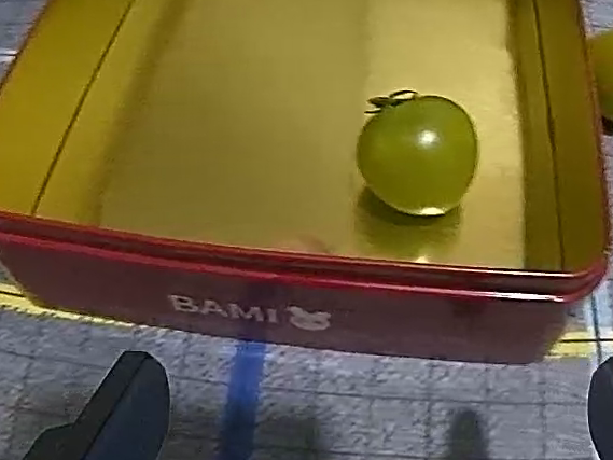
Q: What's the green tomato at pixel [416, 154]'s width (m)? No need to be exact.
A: around 0.04 m
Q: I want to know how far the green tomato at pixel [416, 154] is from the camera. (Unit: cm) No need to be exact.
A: around 19 cm
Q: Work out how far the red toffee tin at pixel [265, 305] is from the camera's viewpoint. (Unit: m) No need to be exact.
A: around 0.16 m
